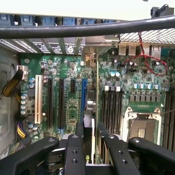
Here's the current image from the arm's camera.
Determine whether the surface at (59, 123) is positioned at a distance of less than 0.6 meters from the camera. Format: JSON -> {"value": true}
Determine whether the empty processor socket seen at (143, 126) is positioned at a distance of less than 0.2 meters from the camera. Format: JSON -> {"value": false}
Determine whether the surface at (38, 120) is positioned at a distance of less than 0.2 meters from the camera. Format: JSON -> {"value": false}
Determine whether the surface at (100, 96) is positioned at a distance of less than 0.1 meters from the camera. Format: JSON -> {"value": false}
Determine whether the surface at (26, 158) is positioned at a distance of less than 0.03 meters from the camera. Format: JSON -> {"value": false}
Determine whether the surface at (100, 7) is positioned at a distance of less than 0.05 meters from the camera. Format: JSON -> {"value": false}
